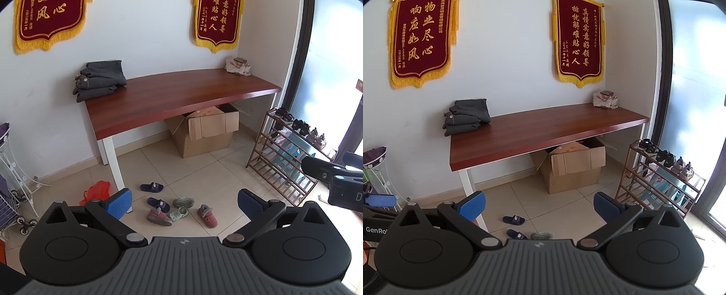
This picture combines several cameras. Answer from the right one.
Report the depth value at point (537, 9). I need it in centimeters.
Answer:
around 125.7 cm
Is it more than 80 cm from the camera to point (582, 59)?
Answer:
yes
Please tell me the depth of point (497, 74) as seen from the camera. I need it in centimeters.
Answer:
around 142.2 cm
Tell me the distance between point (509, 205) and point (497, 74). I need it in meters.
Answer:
around 1.273 m
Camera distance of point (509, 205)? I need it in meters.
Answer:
around 1.666 m
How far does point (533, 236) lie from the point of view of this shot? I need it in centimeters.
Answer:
around 127.0 cm
